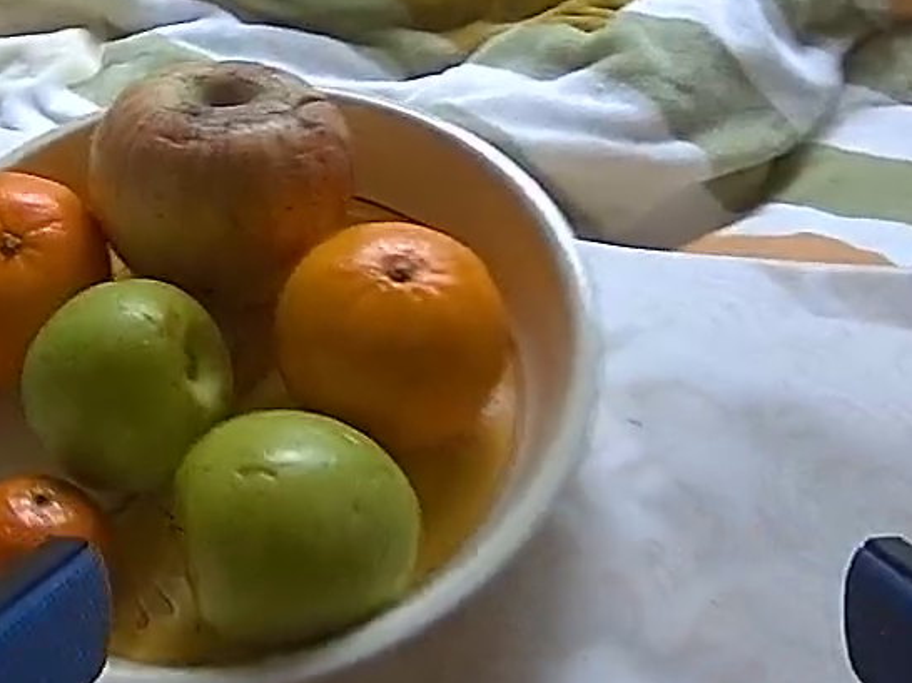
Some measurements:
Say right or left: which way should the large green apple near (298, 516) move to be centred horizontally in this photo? right
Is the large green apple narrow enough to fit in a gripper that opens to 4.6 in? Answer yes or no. yes
